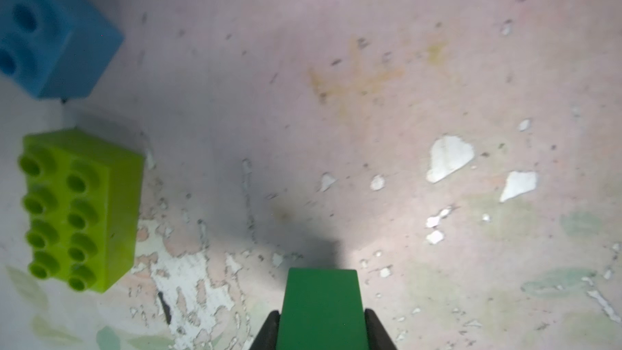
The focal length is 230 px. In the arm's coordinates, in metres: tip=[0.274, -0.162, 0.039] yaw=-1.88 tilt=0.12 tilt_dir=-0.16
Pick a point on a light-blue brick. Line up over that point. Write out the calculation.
Light-blue brick: at (53, 33)
Where the gripper would land: (322, 266)
Error right in the picture: about -0.083 m
Error up in the picture: about 0.096 m
Picture right, in the arm's axes = (cos(yaw), sin(yaw)) = (cos(-1.88), sin(-1.88)) = (-0.304, -0.953)
Picture up, in the arm's axes = (-sin(yaw), cos(yaw)) = (0.953, -0.304)
Move = error right * picture right + error up * picture up = -0.083 * (-0.304, -0.953) + 0.096 * (0.953, -0.304) = (0.117, 0.050) m
Goal = tip + move = (0.274, -0.162) + (0.117, 0.050) = (0.391, -0.112) m
Distance to move = sqrt(0.117^2 + 0.050^2) = 0.127 m
Lined up already (within 0.02 m)? 0.127 >= 0.02, so no
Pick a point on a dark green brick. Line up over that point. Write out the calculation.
Dark green brick: at (322, 292)
Where the gripper would land: (322, 266)
Error right in the picture: about 0.001 m
Error up in the picture: about 0.010 m (measured parallel to the ground, though from here the point appears below the landing spot)
Picture right, in the arm's axes = (cos(yaw), sin(yaw)) = (cos(-1.88), sin(-1.88)) = (-0.304, -0.953)
Picture up, in the arm's axes = (-sin(yaw), cos(yaw)) = (0.953, -0.304)
Move = error right * picture right + error up * picture up = 0.001 * (-0.304, -0.953) + 0.010 * (0.953, -0.304) = (0.009, -0.004) m
Goal = tip + move = (0.274, -0.162) + (0.009, -0.004) = (0.283, -0.166) m
Distance to move = sqrt(0.009^2 + (-0.004)^2) = 0.010 m
Lined up already (within 0.02 m)? 0.010 < 0.02, so yes
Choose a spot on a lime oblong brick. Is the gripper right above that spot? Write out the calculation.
Lime oblong brick: at (81, 211)
Where the gripper would land: (322, 266)
Error right in the picture: about -0.094 m
Error up in the picture: about 0.039 m
Picture right, in the arm's axes = (cos(yaw), sin(yaw)) = (cos(-1.88), sin(-1.88)) = (-0.304, -0.953)
Picture up, in the arm's axes = (-sin(yaw), cos(yaw)) = (0.953, -0.304)
Move = error right * picture right + error up * picture up = -0.094 * (-0.304, -0.953) + 0.039 * (0.953, -0.304) = (0.066, 0.078) m
Goal = tip + move = (0.274, -0.162) + (0.066, 0.078) = (0.340, -0.084) m
Distance to move = sqrt(0.066^2 + 0.078^2) = 0.102 m
Lined up (within 0.02 m)? 0.102 >= 0.02, so no
